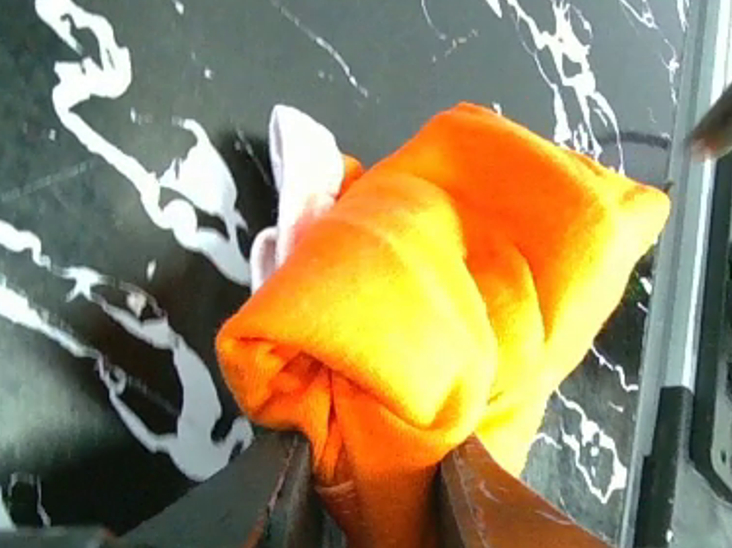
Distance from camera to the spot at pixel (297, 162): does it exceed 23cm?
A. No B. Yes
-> A. No
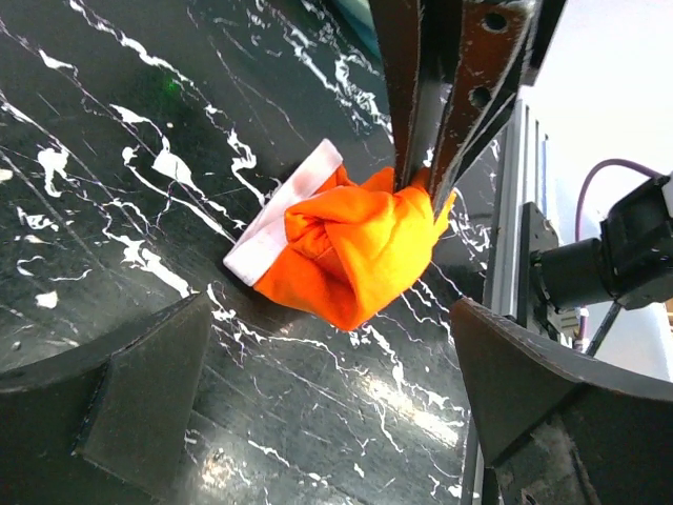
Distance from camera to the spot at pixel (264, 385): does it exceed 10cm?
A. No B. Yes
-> B. Yes
